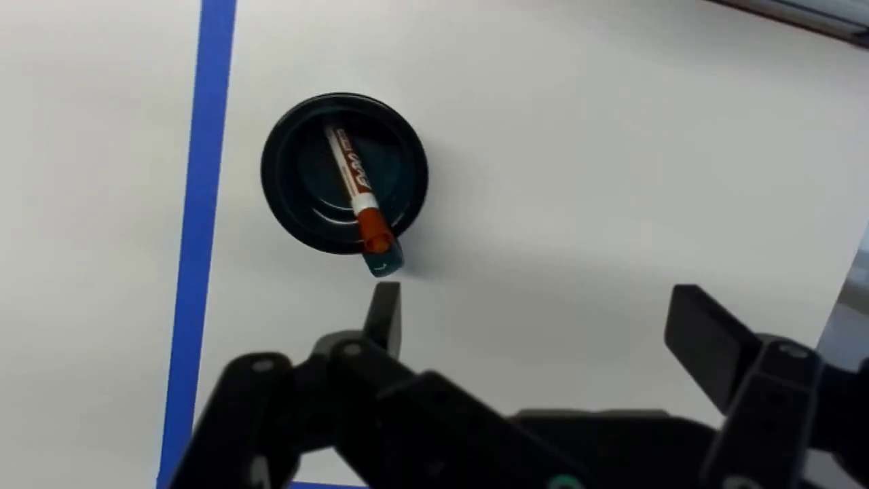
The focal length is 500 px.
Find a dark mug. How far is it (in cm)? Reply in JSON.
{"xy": [271, 197], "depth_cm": 31.3}
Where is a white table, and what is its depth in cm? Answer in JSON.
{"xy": [577, 204], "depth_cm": 43.4}
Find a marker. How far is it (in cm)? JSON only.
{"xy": [354, 170], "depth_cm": 33.6}
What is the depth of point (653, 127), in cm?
42.3
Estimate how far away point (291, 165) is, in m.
0.349
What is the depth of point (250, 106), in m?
0.377
